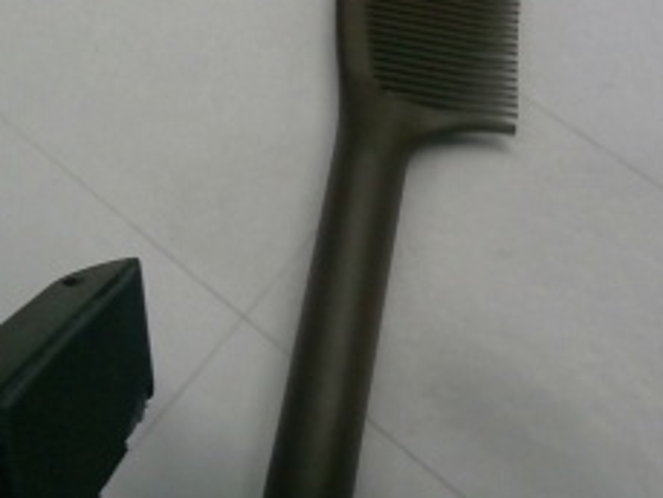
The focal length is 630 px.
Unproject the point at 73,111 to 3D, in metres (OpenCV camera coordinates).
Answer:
(-0.072, -0.038, 0.179)

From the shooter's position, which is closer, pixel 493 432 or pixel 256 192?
pixel 493 432

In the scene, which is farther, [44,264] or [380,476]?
[44,264]

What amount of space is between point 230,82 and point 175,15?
0.092 ft

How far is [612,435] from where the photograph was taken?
143mm

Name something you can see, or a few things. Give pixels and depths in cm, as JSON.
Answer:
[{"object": "dark comb", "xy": [372, 204], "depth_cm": 15.0}]

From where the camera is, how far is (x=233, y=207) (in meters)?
0.167

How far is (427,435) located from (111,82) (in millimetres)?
128

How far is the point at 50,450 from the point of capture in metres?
0.071

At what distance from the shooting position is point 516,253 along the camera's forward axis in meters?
0.157

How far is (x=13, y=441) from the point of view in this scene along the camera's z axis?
6.4cm

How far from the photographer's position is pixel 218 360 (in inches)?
6.13

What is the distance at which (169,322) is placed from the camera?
0.523 ft

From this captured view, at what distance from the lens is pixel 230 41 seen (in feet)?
0.593

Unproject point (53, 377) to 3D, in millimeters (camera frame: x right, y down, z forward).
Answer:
(-31, 15, 72)

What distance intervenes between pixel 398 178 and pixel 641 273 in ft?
0.214

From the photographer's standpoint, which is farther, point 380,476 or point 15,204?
point 15,204
